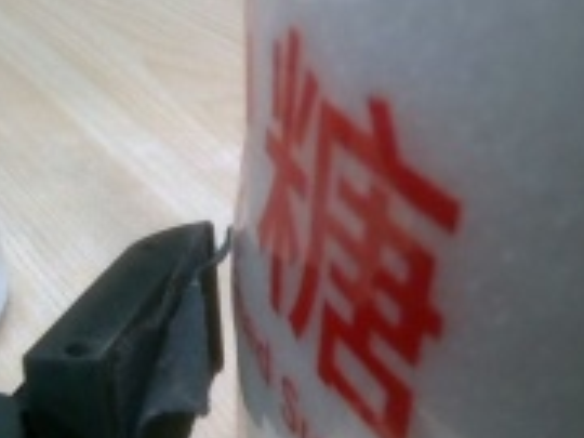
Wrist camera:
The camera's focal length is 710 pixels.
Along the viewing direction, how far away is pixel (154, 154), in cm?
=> 27.7 cm
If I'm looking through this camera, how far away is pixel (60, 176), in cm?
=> 26.4 cm
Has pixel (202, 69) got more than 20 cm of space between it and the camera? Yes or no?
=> Yes
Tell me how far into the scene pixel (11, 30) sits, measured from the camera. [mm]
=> 381 mm
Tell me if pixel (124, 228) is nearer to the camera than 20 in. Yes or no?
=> Yes
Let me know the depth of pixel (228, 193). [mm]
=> 255 mm
